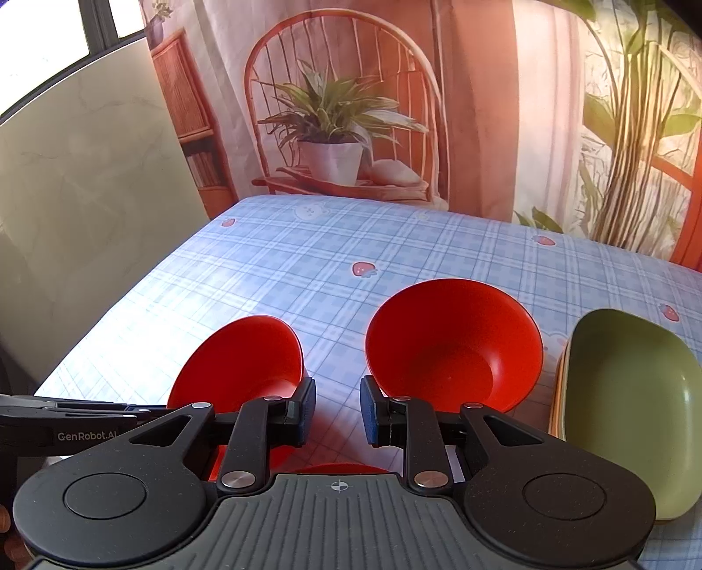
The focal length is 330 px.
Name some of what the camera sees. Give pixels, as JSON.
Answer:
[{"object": "green plate", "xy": [632, 399]}]

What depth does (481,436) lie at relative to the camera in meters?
0.071

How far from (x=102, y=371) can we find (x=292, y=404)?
0.338m

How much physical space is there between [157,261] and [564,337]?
3.912 ft

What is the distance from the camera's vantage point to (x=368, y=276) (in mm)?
337

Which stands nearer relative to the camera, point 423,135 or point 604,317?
point 604,317

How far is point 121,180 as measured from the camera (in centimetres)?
84.0

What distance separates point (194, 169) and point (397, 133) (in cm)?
64.5

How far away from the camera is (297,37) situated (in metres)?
0.416

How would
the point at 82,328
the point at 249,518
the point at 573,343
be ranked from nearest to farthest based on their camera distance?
the point at 249,518
the point at 573,343
the point at 82,328

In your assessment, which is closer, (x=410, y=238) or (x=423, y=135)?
(x=410, y=238)

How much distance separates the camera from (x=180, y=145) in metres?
0.792

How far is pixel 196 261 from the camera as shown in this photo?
43.2 cm

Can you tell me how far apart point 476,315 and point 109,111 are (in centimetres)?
111.4

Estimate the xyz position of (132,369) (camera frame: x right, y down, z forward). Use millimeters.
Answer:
(-222, 66, 301)

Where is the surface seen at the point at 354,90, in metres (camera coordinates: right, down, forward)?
(0.026, -0.350, 0.447)

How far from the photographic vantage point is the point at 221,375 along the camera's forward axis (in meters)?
0.201

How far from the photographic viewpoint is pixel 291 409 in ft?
0.318
